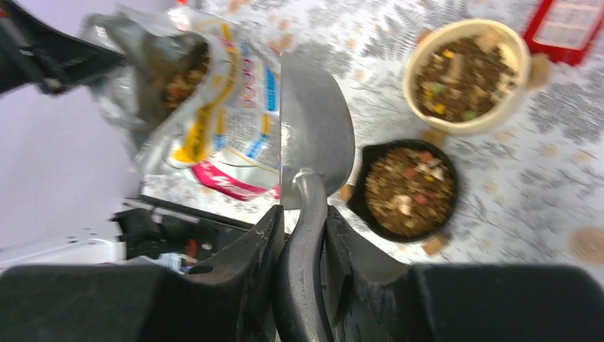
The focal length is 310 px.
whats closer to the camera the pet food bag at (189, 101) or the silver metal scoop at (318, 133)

The silver metal scoop

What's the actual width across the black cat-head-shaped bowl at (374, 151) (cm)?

12 cm

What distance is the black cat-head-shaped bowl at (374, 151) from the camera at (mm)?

391 mm

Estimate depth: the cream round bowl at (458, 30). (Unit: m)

0.36 m

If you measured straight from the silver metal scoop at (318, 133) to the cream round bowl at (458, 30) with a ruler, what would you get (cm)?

31 cm

